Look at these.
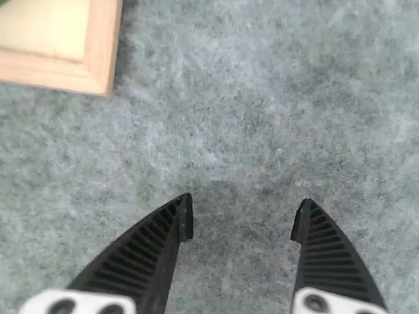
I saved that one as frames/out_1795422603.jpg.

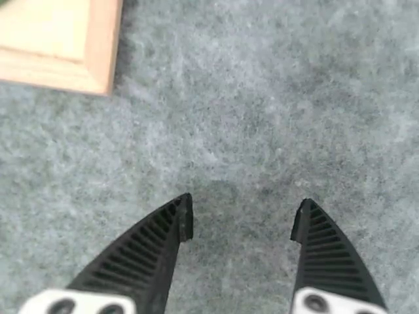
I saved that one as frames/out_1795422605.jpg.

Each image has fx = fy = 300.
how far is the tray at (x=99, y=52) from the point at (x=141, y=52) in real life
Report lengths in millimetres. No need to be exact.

17 mm.

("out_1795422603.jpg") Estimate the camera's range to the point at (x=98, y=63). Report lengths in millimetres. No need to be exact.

107 mm.

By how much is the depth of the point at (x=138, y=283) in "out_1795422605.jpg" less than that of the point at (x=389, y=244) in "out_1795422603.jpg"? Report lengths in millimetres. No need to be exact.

62 mm.

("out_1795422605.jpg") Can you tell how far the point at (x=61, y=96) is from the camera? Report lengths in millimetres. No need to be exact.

113 mm.

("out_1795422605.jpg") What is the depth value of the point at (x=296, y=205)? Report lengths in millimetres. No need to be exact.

132 mm.

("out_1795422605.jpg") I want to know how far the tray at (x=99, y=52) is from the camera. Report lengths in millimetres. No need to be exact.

107 mm.

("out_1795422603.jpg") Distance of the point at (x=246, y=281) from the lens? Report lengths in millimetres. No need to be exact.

129 mm.

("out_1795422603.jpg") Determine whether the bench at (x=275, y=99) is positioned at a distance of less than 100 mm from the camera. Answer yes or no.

No.

